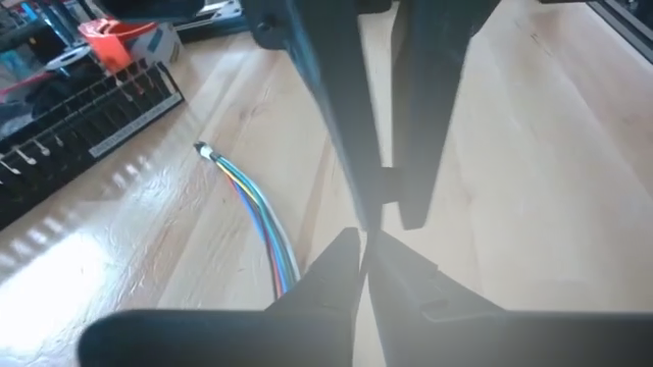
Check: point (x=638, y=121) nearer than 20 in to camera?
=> Yes
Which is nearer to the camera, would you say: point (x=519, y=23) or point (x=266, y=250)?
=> point (x=266, y=250)
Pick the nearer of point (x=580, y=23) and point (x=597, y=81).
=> point (x=597, y=81)
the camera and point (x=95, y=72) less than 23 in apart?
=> Yes
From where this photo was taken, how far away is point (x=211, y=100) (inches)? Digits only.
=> 14.0
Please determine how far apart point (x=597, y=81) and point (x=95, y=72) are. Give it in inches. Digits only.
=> 21.3
